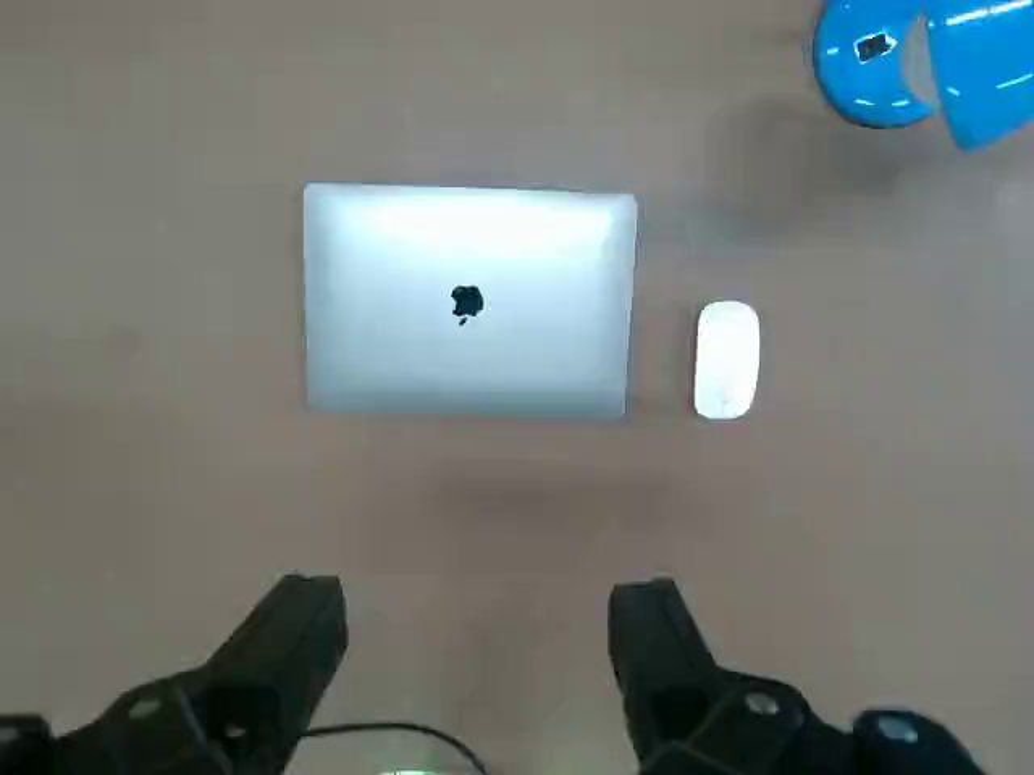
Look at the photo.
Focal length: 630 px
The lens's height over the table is 0.597m.
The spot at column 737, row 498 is 0.000m above the table.
